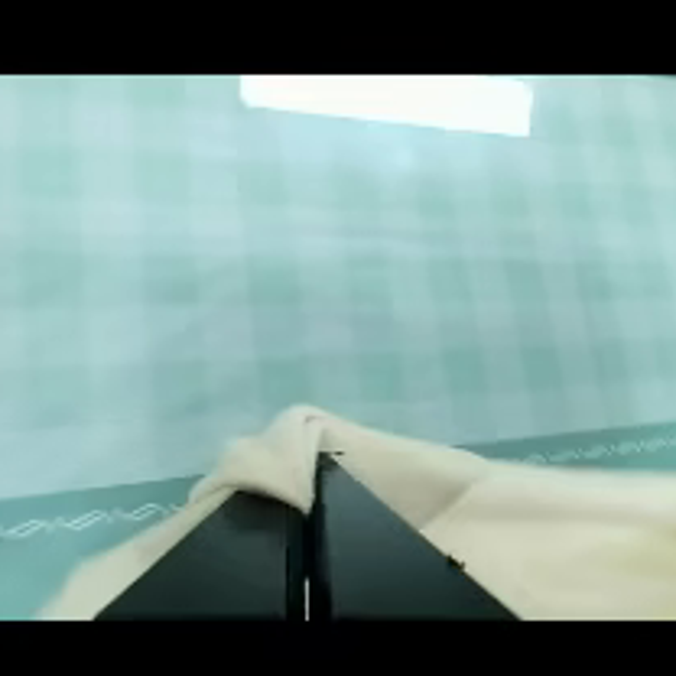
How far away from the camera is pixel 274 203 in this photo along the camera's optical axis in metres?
0.597

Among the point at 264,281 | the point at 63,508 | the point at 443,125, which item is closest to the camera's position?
the point at 63,508

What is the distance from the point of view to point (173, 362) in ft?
1.718

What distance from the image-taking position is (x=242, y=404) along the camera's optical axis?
0.536m

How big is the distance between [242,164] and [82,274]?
0.154 meters

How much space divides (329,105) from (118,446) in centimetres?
33.2

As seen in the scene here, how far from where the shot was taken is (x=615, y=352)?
70.6 cm

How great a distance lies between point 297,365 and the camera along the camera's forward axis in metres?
0.563

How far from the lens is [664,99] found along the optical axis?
2.758ft

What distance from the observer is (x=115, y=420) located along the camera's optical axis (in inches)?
19.50

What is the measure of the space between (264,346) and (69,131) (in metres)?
0.202

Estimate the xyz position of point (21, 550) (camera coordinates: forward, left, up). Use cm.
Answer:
(44.9, 18.6, -12.5)

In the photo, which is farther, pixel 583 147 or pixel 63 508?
pixel 583 147

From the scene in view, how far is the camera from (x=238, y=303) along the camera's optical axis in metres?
0.558

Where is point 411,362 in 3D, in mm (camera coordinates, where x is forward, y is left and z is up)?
(607, -57, -19)

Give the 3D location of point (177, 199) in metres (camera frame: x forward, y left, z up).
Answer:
(0.563, 0.116, 0.100)

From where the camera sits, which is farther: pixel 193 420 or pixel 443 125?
pixel 443 125

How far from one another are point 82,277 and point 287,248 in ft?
0.503

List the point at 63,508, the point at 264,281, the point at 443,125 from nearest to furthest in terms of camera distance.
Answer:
the point at 63,508, the point at 264,281, the point at 443,125

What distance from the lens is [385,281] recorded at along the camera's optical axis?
0.619 meters

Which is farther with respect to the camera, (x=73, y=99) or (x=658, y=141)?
(x=658, y=141)

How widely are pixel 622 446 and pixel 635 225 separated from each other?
223 mm

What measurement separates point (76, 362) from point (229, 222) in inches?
6.10
